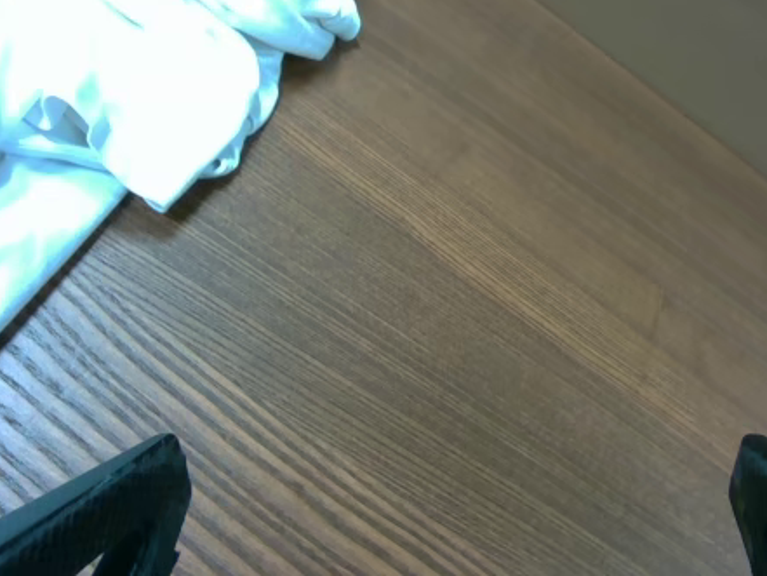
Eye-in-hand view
* **the white fabric seen at (94, 56) lateral offset (meters; use signs: + is right):** -0.148
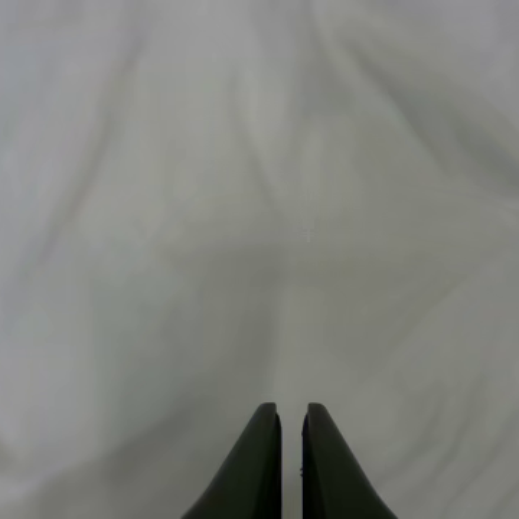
* **the white fabric seen at (203, 208) lateral offset (meters; count right as positive):** -0.033
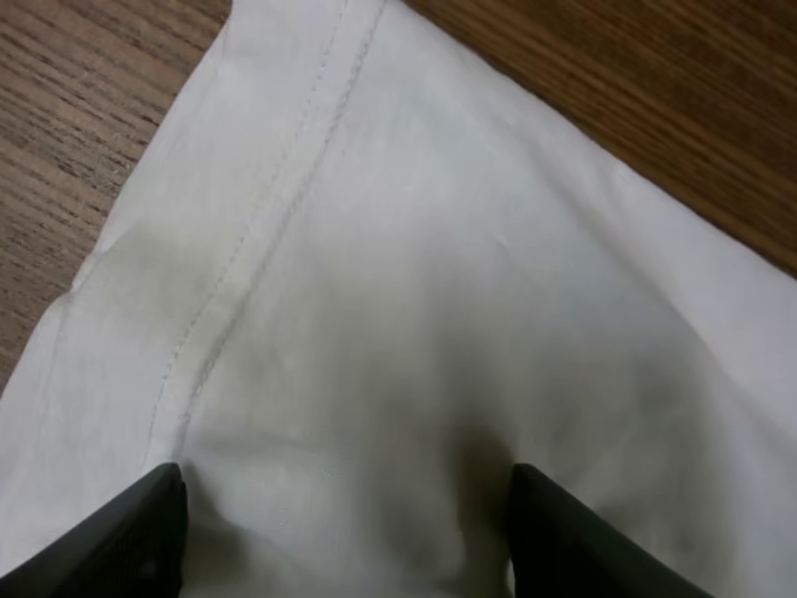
* **the white fabric seen at (396, 301) lateral offset (meters; positive means right):** +0.009
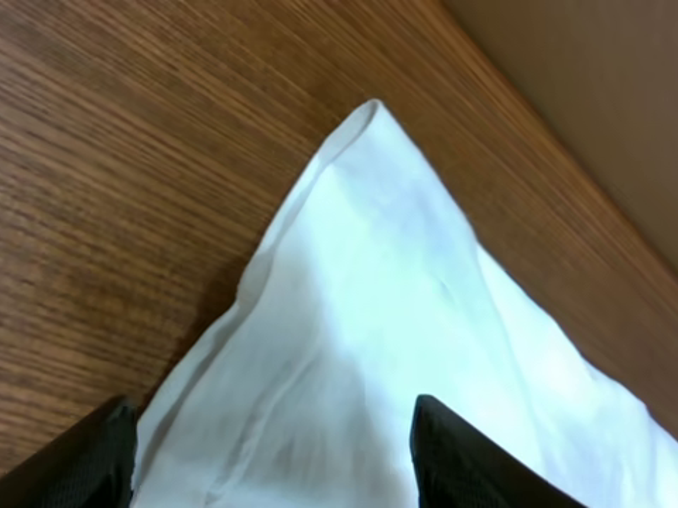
* **the white fabric seen at (382, 316) lateral offset (meters; count right as positive):** +0.037
